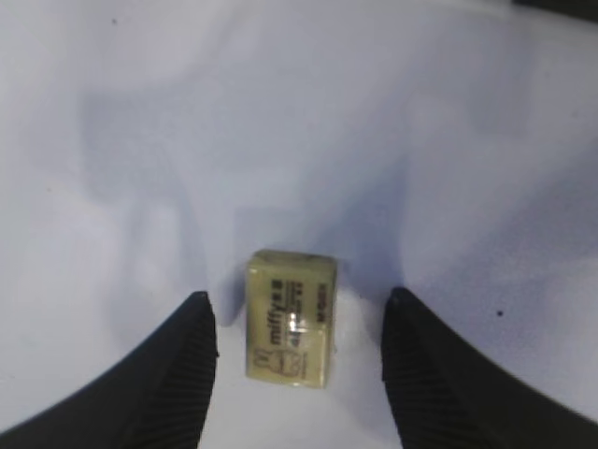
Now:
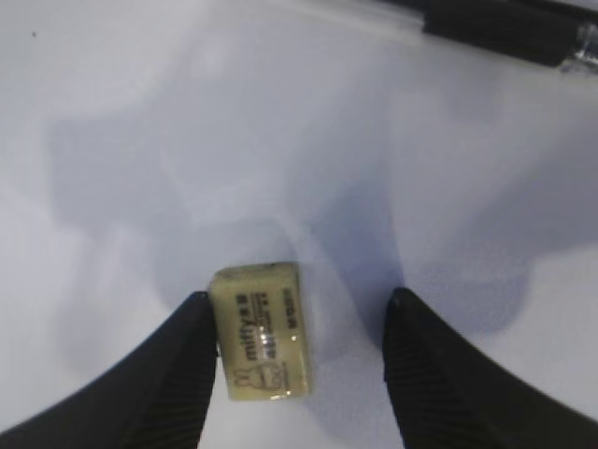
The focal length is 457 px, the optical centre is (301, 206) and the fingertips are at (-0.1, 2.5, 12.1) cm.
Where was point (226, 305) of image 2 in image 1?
[260, 287]
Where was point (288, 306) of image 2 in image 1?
[320, 300]
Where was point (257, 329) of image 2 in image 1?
[286, 316]
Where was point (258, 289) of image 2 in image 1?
[294, 278]
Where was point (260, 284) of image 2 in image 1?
[297, 274]
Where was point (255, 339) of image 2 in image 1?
[282, 324]
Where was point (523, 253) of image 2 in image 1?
out of view
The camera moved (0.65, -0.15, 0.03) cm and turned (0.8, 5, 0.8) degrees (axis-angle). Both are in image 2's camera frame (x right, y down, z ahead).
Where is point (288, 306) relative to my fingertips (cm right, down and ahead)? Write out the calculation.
Same point in image 1: (320, 300)
Lens distortion: small
Without the rotation = (320, 300) rotated by (-0.8, -5, -0.8) degrees = (281, 307)
Parallax in x = 281 - 288 = -7 px, too small to triangulate
Estimated depth ≈ 11.2 cm
Right of the camera = (x - centre x) × depth / focal length = (288 - 301) × 11.2 / 457 = -0.3 cm
Down from the camera = (y - centre y) × depth / focal length = (306 - 206) × 11.2 / 457 = 2.5 cm
Offset = (right, down, depth) - fingertips = (-0.3, 2.5, 11.2) - (-0.1, 2.5, 12.1) = (-0.2, 0.0, -0.9) cm
Would the fingertips close on that exact spot? yes
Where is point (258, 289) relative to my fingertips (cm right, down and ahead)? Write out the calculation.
Same point in image 1: (294, 278)
Lens distortion: small
Without the rotation = (294, 278) rotated by (-0.8, -5, -0.8) degrees = (255, 285)
Parallax in y = 285 - 289 = -4 px, too small to triangulate
Estimated depth ≈ 11.2 cm
Right of the camera = (x - centre x) × depth / focal length = (258 - 301) × 11.2 / 457 = -1.1 cm
Down from the camera = (y - centre y) × depth / focal length = (289 - 206) × 11.2 / 457 = 2.0 cm
Offset = (right, down, depth) - fingertips = (-1.1, 2.0, 11.2) - (-0.1, 2.5, 12.1) = (-1.0, -0.5, -0.9) cm
Would the fingertips close on that exact spot? yes
